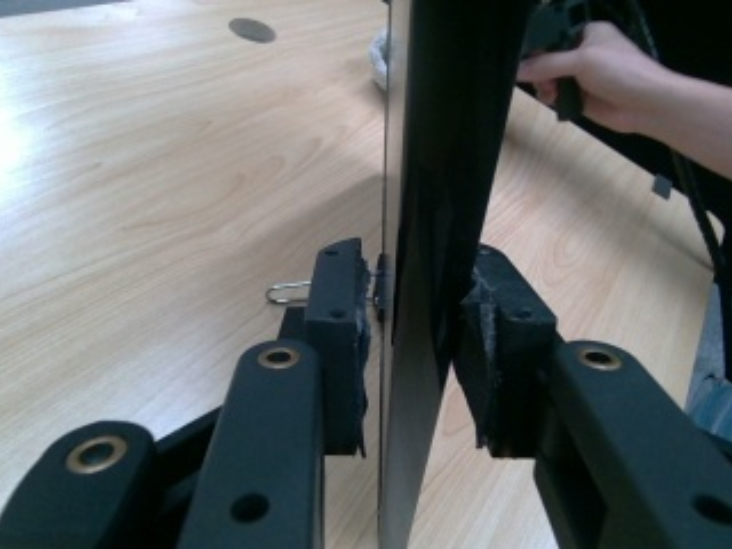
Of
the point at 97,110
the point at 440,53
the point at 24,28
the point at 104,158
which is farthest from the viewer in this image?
the point at 24,28

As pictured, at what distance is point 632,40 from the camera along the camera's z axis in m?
0.470

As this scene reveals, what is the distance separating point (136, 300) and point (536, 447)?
248 mm

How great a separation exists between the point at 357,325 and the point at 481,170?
3.2cm

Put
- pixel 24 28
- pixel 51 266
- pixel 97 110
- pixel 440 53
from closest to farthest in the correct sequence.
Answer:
pixel 440 53 → pixel 51 266 → pixel 97 110 → pixel 24 28

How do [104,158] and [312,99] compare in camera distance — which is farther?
[312,99]

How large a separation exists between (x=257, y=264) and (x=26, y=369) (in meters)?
0.137

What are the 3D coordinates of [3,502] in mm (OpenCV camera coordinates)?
(-149, 94, 199)

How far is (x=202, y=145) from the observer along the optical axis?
37.5 cm

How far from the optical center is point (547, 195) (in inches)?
19.17

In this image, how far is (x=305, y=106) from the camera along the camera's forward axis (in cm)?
45.2

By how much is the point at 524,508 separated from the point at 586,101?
1.226 ft

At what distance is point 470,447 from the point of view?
11.18 inches

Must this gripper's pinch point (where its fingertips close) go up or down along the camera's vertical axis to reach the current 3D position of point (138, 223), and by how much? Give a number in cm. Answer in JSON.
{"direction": "up", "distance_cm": 3.4}

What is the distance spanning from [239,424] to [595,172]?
0.571 m

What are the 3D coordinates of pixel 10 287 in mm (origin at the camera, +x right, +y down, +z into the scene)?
(-188, 7, 257)

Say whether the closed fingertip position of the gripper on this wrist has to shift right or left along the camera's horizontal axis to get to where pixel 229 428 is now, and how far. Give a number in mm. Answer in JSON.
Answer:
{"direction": "left", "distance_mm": 24}

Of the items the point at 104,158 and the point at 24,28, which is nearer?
the point at 104,158

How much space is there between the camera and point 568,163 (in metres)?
0.544

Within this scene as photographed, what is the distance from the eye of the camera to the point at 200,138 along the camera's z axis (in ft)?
1.244

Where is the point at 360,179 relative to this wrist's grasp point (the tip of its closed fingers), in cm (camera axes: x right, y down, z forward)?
(-1.3, -8.0, 29.8)

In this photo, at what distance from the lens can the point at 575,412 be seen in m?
0.066

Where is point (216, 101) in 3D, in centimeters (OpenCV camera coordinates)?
(-12.6, -14.6, 41.5)

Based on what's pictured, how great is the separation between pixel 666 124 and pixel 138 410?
1.468 feet

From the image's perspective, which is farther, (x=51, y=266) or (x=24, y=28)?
(x=24, y=28)

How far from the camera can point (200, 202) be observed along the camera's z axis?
337mm

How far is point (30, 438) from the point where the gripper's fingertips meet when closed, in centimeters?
20.2
